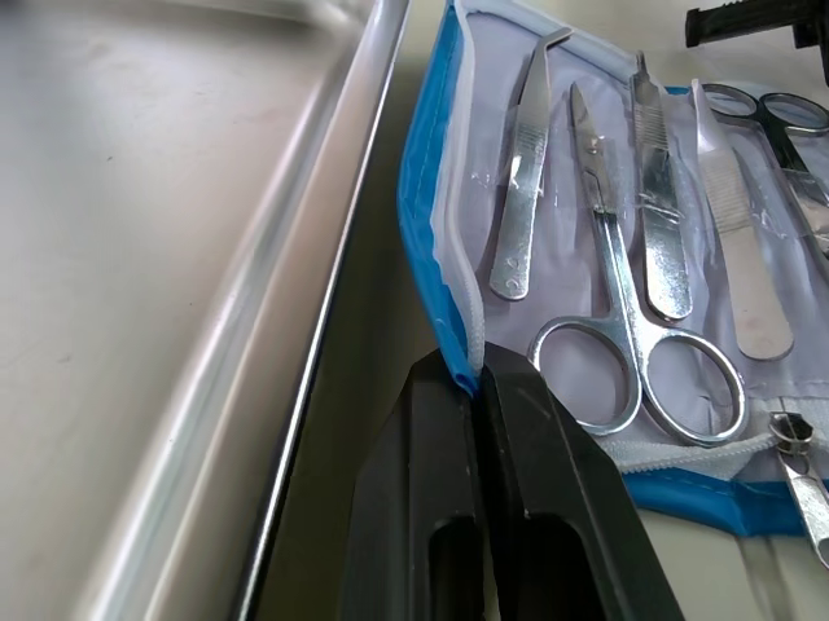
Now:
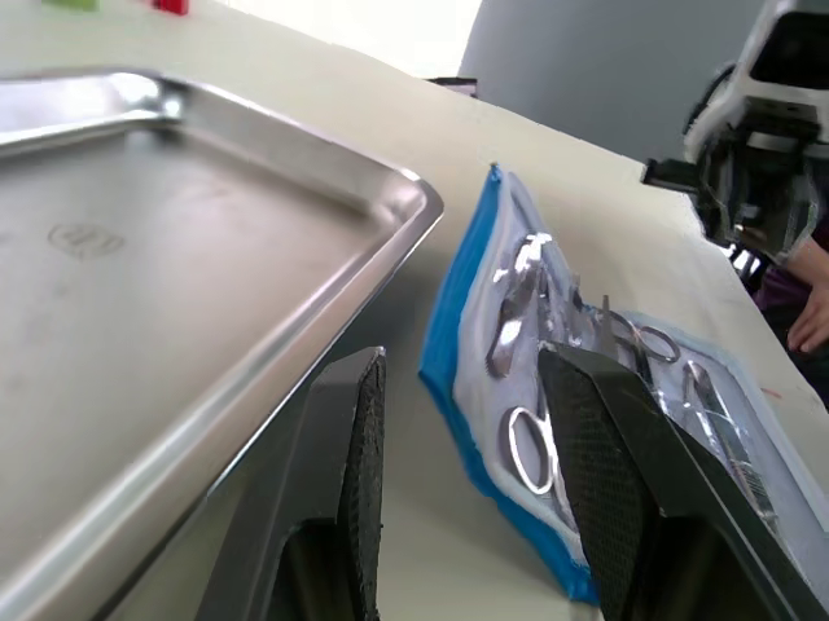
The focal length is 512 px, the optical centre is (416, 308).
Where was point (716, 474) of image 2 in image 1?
on the gripper
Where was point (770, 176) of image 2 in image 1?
out of view
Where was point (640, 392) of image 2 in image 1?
on the gripper
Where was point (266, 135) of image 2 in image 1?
out of view
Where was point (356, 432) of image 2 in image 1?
on the gripper
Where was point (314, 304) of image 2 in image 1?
[271, 174]
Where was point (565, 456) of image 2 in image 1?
on the gripper
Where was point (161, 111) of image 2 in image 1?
out of view
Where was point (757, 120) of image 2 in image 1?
out of view
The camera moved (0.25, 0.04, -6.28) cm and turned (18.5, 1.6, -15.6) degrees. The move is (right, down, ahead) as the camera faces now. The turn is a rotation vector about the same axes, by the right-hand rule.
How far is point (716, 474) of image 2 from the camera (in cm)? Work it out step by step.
Match in image 1: it moves with the camera, so can't triangulate
Estimated depth ≈ 6.2 cm
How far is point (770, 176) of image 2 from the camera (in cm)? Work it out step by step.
Match in image 1: out of view, so can't triangulate
Estimated depth ≈ 24.8 cm
